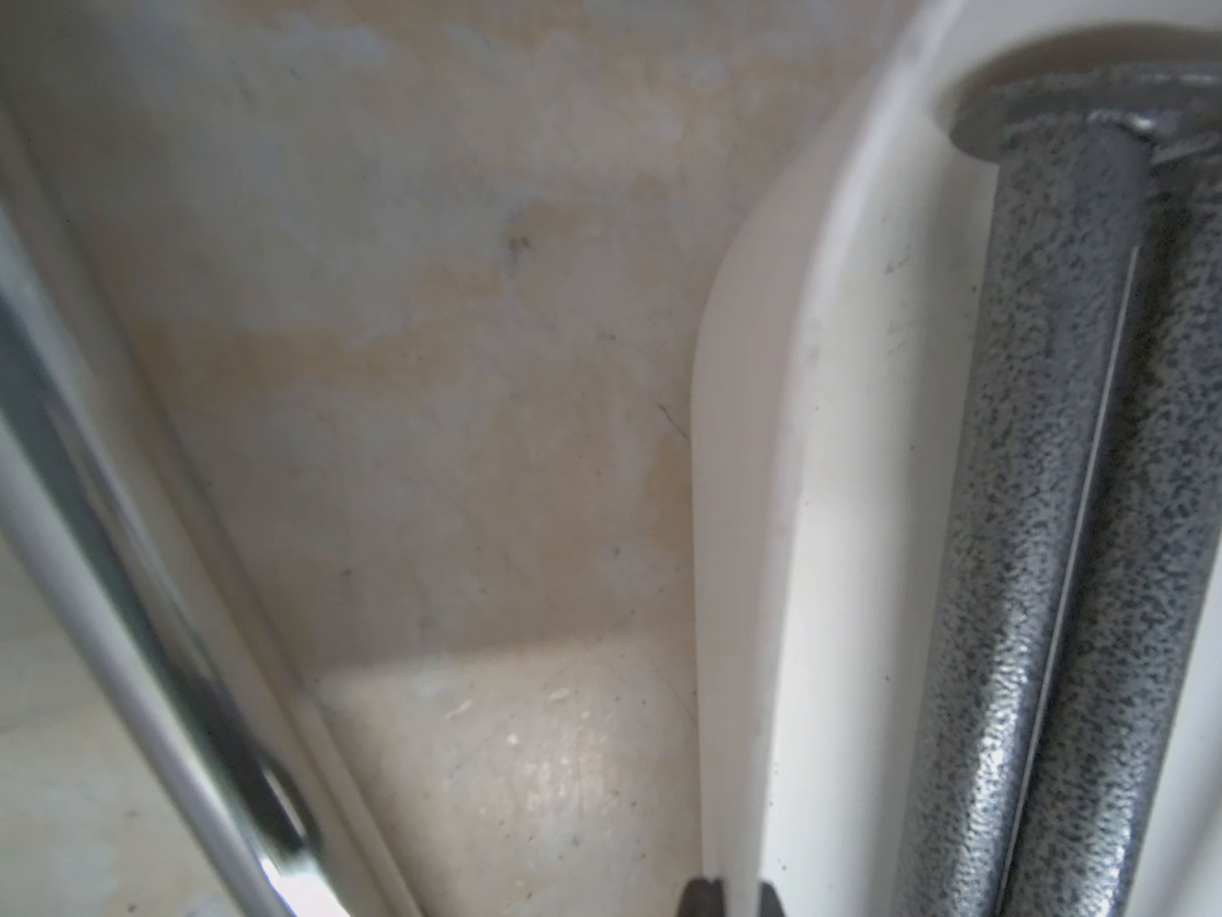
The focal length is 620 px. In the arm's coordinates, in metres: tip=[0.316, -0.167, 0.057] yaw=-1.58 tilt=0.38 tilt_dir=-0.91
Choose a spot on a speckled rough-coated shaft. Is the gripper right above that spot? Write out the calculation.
Speckled rough-coated shaft: at (1073, 179)
Where the gripper would land: (642, 728)
Error right in the image ~ 0.052 m
Error up in the image ~ 0.095 m
Image right, in the arm's axes = (cos(yaw), sin(yaw)) = (cos(-1.58), sin(-1.58)) = (-0.009, -1.000)
Image up, in the arm's axes = (-sin(yaw), cos(yaw)) = (1.000, -0.009)
Move = error right * image right + error up * image up = 0.052 * (-0.009, -1.000) + 0.095 * (1.000, -0.009) = (0.095, -0.053) m
Target = tip + move = (0.316, -0.167) + (0.095, -0.053) = (0.411, -0.220) m
Length of the move = sqrt(0.095**2 + (-0.053)**2) = 0.109 m
Lined up (within 0.02 m)? 0.109 >= 0.02, so no
